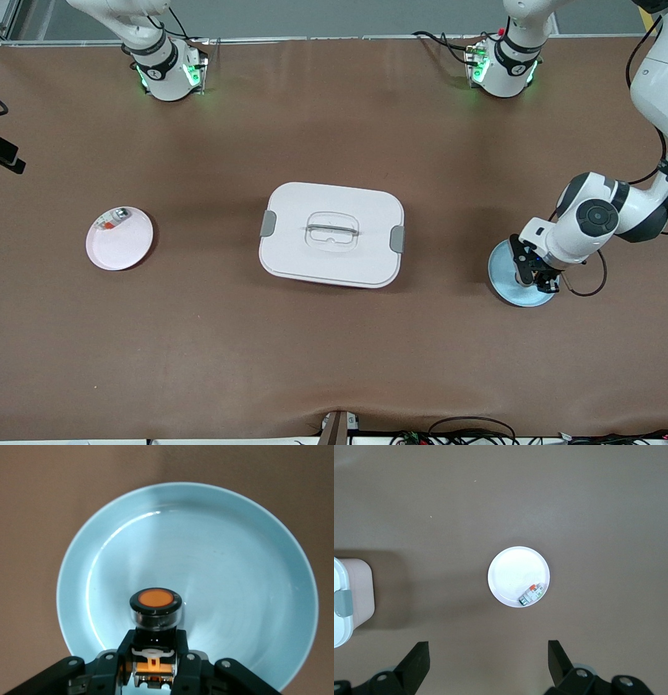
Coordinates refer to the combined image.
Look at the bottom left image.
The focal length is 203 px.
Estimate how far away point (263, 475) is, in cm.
13.4
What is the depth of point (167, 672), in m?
0.136
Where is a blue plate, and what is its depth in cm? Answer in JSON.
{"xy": [188, 585], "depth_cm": 15.5}
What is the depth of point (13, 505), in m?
0.159
